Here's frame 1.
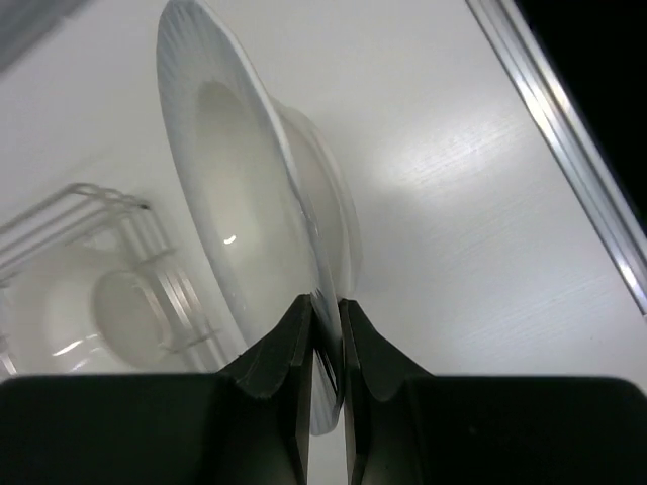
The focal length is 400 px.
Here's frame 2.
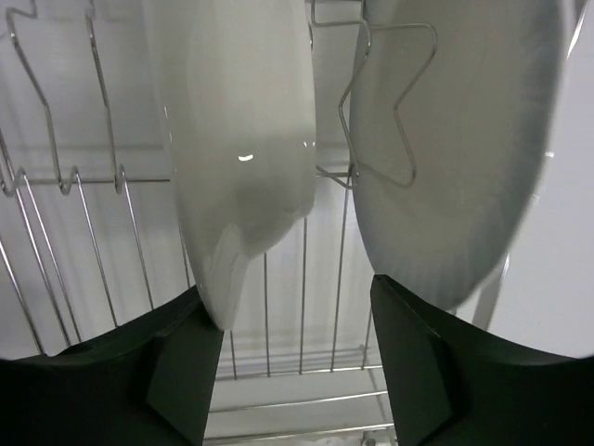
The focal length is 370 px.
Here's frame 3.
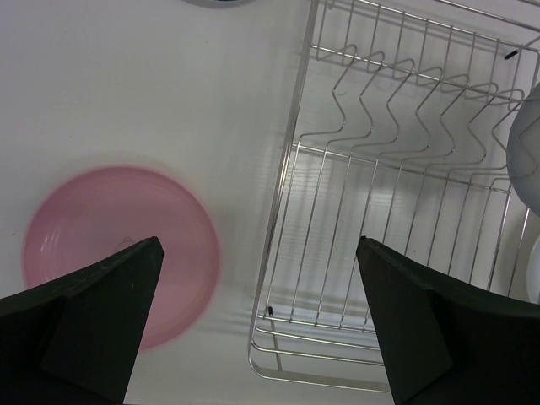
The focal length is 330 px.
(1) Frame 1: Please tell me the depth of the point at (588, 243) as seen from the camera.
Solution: The camera is separated from the point at (588, 243) by 15.6 inches.
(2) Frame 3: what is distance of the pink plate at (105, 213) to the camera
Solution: The pink plate at (105, 213) lies at roughly 13.7 inches from the camera.
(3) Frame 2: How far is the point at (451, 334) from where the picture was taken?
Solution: The estimated depth of the point at (451, 334) from the camera is 3.3 inches.
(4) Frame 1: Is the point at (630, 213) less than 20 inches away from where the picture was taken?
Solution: yes
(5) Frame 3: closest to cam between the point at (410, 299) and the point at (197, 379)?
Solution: Comparing the point at (410, 299) and the point at (197, 379), the smaller distance from the camera belongs to the point at (410, 299).
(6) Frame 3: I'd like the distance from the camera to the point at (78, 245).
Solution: The z-distance from the camera to the point at (78, 245) is 13.6 inches.
